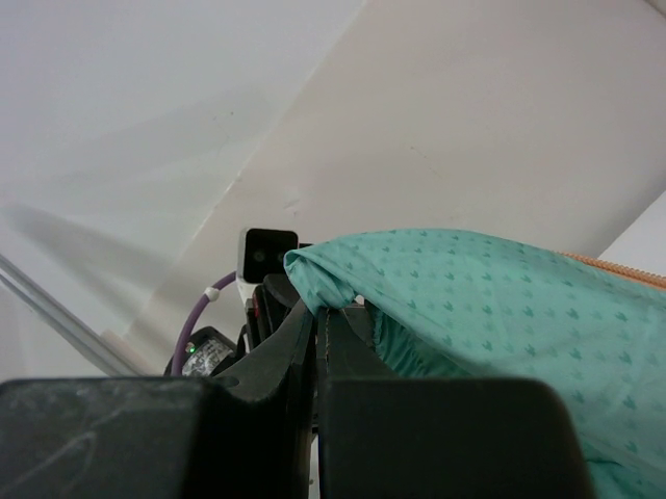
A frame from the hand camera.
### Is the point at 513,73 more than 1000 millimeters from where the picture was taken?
nope

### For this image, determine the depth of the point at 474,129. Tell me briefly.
676 millimeters, roughly.

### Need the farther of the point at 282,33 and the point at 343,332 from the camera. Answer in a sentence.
My answer is the point at 282,33.

